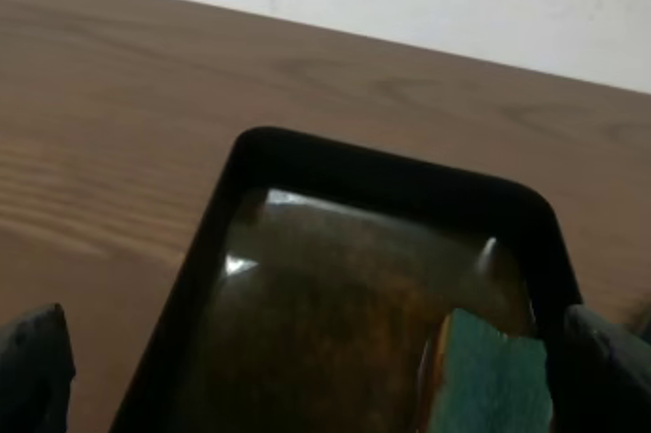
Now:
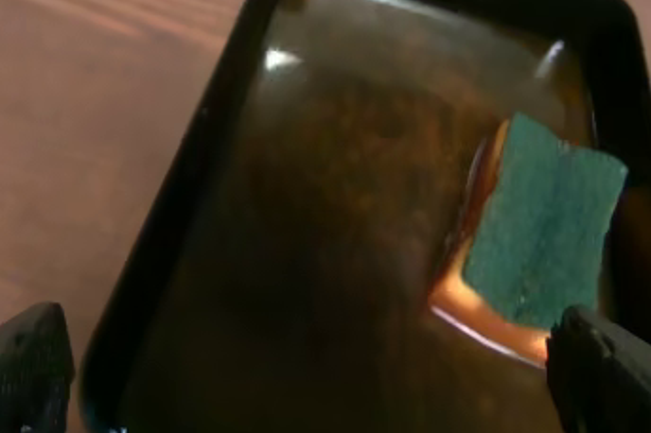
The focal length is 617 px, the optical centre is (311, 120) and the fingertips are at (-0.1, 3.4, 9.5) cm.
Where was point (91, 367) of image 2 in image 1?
out of view
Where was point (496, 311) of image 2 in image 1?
out of view
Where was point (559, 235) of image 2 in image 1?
[508, 426]
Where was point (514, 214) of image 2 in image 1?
[462, 409]
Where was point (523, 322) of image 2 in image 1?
out of view
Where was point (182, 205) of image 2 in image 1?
[142, 422]
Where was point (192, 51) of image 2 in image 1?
[154, 268]
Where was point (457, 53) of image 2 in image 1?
[400, 255]
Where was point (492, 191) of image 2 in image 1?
[439, 388]
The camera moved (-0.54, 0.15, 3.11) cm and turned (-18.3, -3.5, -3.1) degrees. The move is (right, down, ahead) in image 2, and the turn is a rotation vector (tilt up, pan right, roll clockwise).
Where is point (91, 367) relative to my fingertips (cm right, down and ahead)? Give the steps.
Match in image 1: out of view, so can't triangulate
Estimated depth ≈ 17.6 cm
Right of the camera = (x - centre x) · depth / focal length = (91 - 311) · 17.6 / 617 = -6.3 cm
Down from the camera = (y - centre y) · depth / focal length = (367 - 120) · 17.6 / 617 = 7.0 cm
From the fingertips = (right, down, depth) - fingertips = (-6.3, 7.0, 17.6) - (-0.1, 3.4, 9.5) = (-6.2, 3.6, 8.1) cm
Would closing now pinch that exact spot? no
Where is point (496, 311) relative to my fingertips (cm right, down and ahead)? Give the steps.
Match in image 1: out of view, so can't triangulate
Estimated depth ≈ 21.2 cm
Right of the camera = (x - centre x) · depth / focal length = (496 - 311) · 21.2 / 617 = 6.4 cm
Down from the camera = (y - centre y) · depth / focal length = (311 - 120) · 21.2 / 617 = 6.6 cm
From the fingertips = (right, down, depth) - fingertips = (6.4, 6.6, 21.2) - (-0.1, 3.4, 9.5) = (6.5, 3.2, 11.7) cm
Would closing now pinch that exact spot? no
